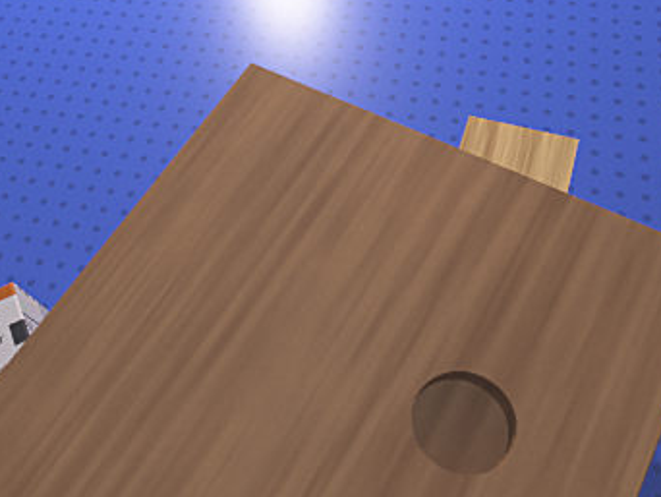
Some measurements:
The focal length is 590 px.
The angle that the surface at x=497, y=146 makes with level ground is 0°.
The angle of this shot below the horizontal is 62°.
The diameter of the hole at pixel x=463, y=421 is 2.4 centimetres.
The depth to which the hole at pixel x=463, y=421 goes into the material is 0.8 centimetres.
